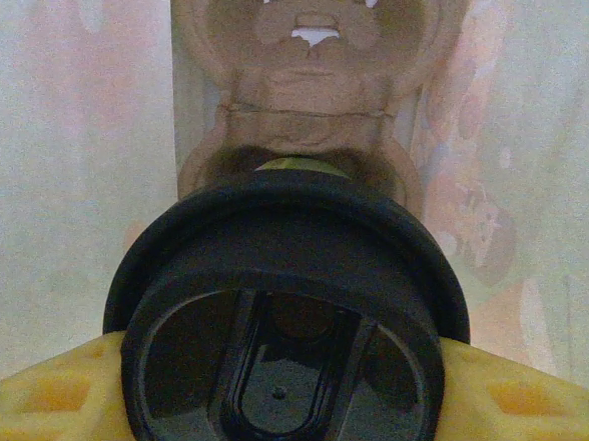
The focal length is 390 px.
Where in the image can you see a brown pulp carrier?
(311, 46)

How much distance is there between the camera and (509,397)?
70mm

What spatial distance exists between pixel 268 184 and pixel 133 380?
46 mm

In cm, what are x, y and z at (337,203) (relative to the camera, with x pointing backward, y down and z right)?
(-8.1, -0.4, 0.9)

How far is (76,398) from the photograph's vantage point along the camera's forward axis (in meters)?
0.068

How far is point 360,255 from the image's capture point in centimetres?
7.6

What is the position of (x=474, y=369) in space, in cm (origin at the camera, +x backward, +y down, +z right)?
(-7.6, 2.9, 3.5)

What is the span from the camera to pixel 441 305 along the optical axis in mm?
90

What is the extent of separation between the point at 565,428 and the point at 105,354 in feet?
0.272

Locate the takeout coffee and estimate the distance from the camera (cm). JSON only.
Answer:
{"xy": [285, 326], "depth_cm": 8.1}

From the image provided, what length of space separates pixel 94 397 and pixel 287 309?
38 mm

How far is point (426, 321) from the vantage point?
75mm

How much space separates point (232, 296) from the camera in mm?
75

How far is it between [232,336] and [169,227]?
1.02 inches

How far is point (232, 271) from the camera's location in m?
0.067

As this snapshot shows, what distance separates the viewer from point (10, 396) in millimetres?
68
